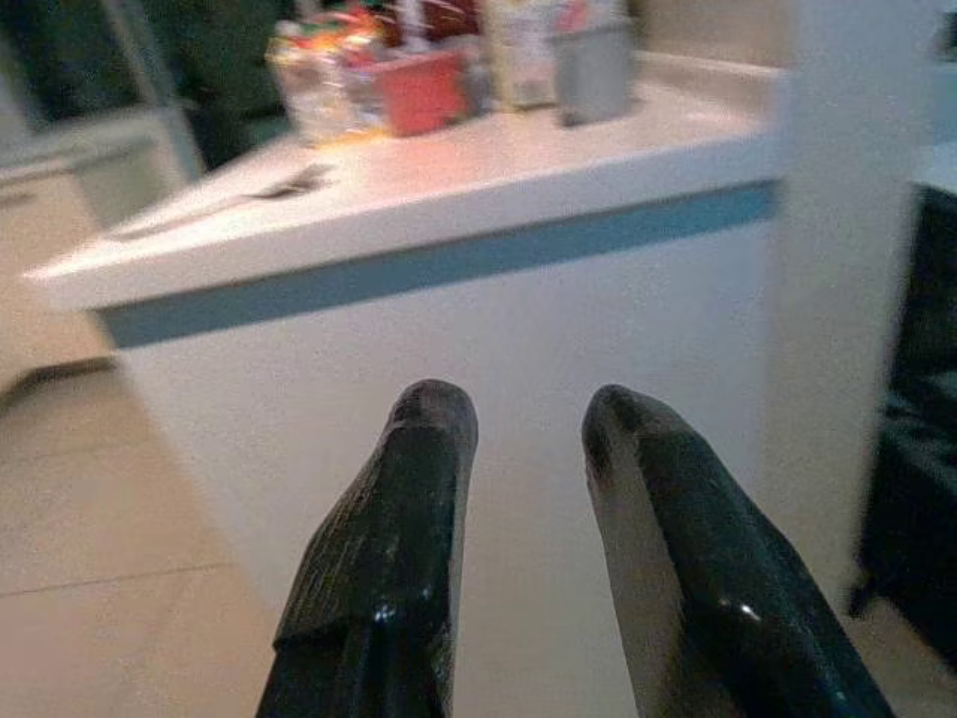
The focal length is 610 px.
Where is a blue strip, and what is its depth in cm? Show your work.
Location: (284, 295)
Endpoints: (109, 329), (771, 201)
Size in the image = √((771 - 109)² + (329 - 201)²) = 674 px
Physical size ≈ 50.0 cm
Depth = focal length · physical size / size in the image = 610 · 50.0 / 674 = 45.3 cm
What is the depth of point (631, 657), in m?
0.080
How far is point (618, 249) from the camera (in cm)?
44.9
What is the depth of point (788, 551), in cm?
6.4
